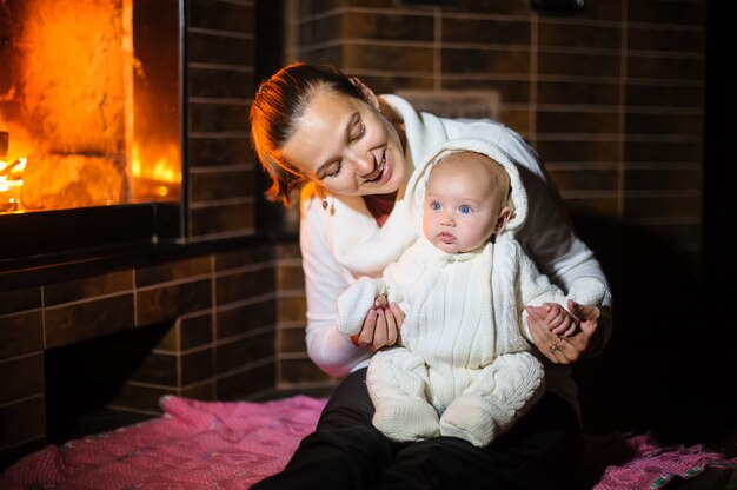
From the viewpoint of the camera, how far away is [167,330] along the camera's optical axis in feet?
7.59

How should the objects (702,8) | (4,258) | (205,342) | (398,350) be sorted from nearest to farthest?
(398,350) → (4,258) → (205,342) → (702,8)

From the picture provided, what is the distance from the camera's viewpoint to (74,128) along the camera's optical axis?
206cm

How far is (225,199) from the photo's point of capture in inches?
94.5

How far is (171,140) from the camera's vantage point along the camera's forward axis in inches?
88.9

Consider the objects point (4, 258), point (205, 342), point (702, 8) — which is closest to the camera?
point (4, 258)

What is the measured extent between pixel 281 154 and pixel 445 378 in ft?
1.75

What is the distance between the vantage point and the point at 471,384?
1433mm

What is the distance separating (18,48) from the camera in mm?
1875

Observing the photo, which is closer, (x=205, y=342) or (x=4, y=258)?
(x=4, y=258)

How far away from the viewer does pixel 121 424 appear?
2.22 m

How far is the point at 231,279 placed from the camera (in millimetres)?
2422

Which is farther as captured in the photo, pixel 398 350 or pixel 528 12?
pixel 528 12

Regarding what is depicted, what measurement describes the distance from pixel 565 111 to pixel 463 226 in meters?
1.50

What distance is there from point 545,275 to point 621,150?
4.50 feet

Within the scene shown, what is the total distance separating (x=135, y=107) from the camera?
7.27 ft

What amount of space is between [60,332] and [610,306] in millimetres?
1254

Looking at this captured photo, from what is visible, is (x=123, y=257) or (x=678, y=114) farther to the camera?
(x=678, y=114)

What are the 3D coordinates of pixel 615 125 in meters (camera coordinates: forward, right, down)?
(2.82, 0.84, -0.41)

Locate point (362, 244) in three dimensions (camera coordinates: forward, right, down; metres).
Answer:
(1.73, -0.01, 0.00)

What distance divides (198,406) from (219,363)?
230mm

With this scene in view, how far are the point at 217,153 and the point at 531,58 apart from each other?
1.09 m

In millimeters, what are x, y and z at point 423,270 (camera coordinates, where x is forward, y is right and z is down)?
(1484, 98, 45)
